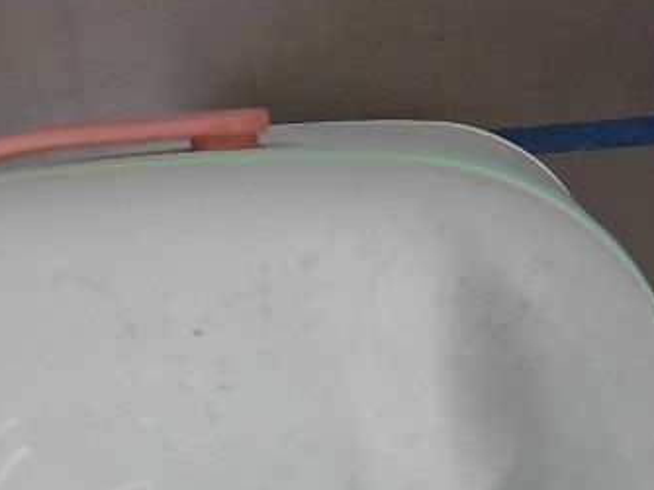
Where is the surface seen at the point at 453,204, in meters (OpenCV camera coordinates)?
(0.021, -0.007, 0.153)

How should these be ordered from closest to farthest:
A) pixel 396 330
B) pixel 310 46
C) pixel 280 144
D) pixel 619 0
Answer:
pixel 396 330
pixel 280 144
pixel 619 0
pixel 310 46

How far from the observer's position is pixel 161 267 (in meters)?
0.161

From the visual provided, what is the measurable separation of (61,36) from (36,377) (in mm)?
201

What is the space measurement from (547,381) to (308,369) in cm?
4.1

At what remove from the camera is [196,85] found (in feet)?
1.088

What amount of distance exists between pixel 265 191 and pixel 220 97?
178 millimetres

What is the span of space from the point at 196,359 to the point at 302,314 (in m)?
0.020

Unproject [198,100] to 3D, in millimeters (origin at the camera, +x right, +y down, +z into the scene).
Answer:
(-45, -51, 333)

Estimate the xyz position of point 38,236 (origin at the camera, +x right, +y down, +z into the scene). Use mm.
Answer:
(-50, -1, 167)

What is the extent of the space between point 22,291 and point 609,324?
0.337ft

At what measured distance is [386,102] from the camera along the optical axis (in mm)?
321

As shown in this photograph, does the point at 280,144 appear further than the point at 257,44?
No

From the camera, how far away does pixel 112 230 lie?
164mm

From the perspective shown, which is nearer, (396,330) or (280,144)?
(396,330)

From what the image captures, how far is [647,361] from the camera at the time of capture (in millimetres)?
155

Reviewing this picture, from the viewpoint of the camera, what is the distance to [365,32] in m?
0.317

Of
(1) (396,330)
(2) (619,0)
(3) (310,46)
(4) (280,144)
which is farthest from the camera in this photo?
(3) (310,46)

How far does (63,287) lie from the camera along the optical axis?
164 millimetres

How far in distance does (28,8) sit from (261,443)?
0.231 meters

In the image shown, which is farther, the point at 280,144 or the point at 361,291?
the point at 280,144

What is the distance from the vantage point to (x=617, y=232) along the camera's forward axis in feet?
1.039

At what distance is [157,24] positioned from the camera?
32.9cm
